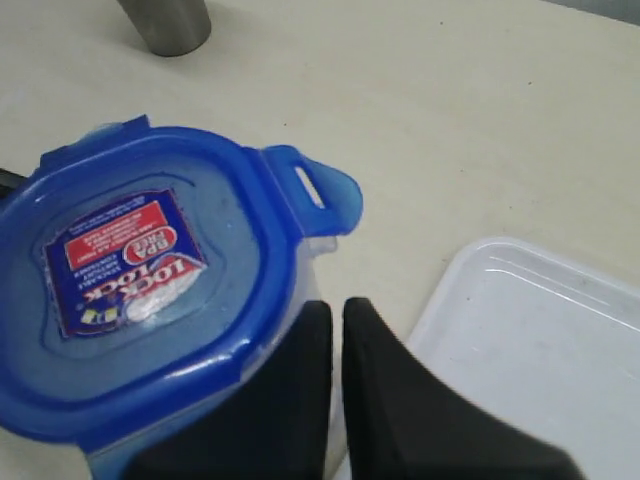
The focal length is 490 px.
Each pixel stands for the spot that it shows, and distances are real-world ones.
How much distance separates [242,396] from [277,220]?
0.06 meters

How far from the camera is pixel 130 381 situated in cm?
11.2

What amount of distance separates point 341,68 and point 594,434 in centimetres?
31.1

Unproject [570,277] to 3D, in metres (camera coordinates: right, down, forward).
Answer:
(0.144, 0.032, 0.285)

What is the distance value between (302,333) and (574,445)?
8.54 inches

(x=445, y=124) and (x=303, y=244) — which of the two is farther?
(x=445, y=124)

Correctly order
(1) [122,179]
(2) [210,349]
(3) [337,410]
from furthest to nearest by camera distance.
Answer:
(3) [337,410], (1) [122,179], (2) [210,349]

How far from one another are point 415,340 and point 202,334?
185 mm

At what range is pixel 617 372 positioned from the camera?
26.0 centimetres

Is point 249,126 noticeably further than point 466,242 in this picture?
Yes

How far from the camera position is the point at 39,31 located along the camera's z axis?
1.650 feet

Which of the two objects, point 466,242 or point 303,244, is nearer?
point 303,244

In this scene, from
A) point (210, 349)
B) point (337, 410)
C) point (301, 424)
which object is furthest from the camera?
point (337, 410)

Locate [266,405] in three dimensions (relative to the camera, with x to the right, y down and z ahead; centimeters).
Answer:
(-0.7, 2.6, 7.0)

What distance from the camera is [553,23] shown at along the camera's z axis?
1.344 ft

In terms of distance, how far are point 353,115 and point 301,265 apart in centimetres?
27.2

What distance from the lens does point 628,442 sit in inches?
9.56

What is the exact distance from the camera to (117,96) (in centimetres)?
43.1

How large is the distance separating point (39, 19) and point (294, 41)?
281mm

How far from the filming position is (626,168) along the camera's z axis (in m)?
0.32

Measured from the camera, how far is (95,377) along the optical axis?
0.11m

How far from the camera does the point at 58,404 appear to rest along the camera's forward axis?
11.3 centimetres

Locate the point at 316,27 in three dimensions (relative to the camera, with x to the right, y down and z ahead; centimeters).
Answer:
(-0.2, -17.6, 45.0)
